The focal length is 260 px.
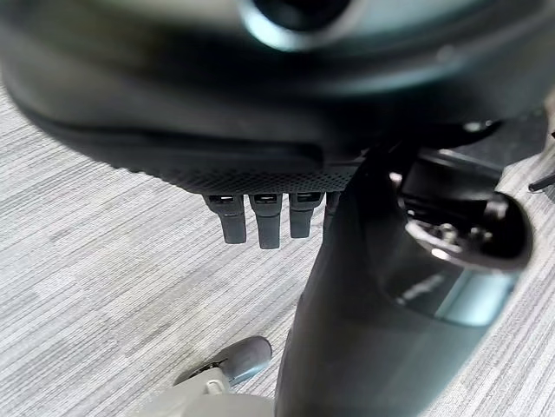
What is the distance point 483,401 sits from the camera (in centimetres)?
60.6

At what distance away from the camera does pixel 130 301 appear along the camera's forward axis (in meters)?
0.50

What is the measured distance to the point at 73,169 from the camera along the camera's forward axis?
52.3 cm

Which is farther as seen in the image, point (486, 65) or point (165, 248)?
point (165, 248)

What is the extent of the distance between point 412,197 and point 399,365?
0.143ft

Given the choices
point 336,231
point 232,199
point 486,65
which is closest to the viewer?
point 486,65

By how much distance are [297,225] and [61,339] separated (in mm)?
537

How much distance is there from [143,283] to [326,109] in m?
0.56

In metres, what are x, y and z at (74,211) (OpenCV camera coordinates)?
(-0.418, -0.015, 0.508)

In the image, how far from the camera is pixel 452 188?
61mm

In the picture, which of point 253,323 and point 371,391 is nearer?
point 371,391

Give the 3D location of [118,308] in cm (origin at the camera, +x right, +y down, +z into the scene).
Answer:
(-32.0, 16.7, 49.0)

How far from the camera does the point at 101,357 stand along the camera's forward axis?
46.8cm

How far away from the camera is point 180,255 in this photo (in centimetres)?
53.3

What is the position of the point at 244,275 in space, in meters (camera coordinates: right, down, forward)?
(-0.097, 0.120, 0.552)

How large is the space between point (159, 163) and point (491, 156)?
77 millimetres

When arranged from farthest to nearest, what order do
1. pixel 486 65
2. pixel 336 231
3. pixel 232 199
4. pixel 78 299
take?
pixel 78 299 → pixel 232 199 → pixel 336 231 → pixel 486 65

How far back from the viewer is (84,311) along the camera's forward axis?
47.7 cm

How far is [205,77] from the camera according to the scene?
48mm

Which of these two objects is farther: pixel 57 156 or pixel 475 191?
pixel 57 156

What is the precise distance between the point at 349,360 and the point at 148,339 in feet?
1.75

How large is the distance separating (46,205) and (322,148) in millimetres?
643

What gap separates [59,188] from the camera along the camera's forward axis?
51.0cm
